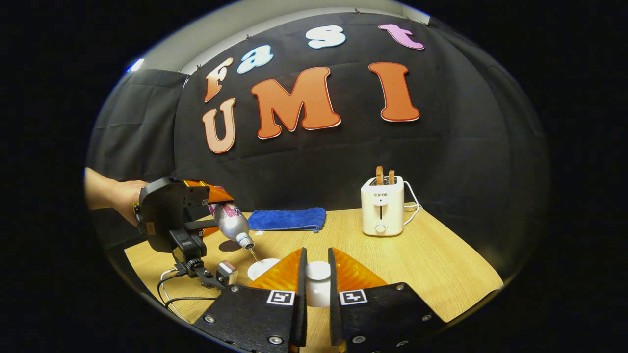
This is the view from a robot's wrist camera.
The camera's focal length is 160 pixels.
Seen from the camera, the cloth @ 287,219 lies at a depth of 62.2 centimeters.
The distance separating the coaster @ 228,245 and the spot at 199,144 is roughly 76.2 centimeters.
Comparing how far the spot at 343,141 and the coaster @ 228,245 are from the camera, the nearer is the coaster @ 228,245.
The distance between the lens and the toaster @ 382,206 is 38.9 centimeters.
